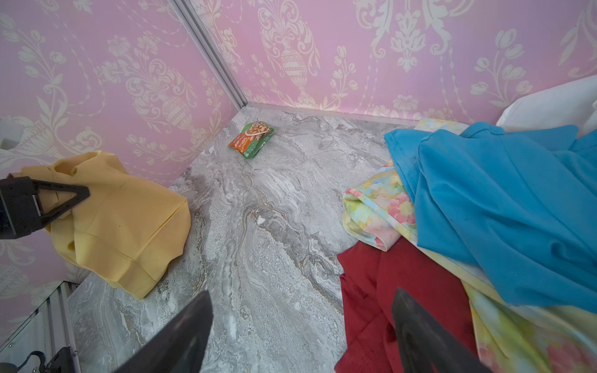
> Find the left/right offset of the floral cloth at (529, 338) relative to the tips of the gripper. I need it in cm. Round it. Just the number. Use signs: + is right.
+20
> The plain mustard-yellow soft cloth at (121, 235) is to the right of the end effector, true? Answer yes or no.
no
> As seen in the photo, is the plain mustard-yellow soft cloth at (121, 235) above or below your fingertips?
above
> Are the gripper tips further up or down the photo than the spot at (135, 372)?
up
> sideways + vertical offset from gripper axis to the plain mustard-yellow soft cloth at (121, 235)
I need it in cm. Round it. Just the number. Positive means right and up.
(-32, -17)
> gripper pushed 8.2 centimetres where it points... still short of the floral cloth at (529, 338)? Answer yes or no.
no
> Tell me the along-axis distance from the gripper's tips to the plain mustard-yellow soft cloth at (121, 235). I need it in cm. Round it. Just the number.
24
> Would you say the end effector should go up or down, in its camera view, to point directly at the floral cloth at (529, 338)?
down
